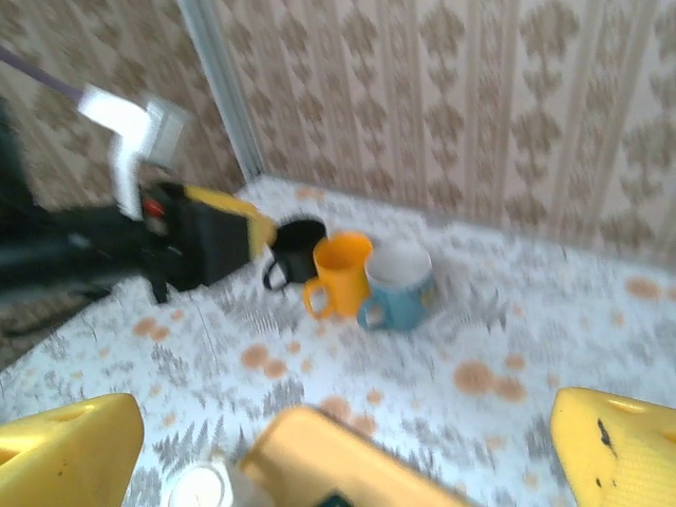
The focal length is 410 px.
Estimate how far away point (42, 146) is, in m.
0.67
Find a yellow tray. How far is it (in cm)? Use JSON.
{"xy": [306, 458], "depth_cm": 45.0}
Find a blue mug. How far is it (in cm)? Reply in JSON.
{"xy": [399, 275], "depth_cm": 54.9}
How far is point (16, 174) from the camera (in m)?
0.22
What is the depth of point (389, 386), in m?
0.50
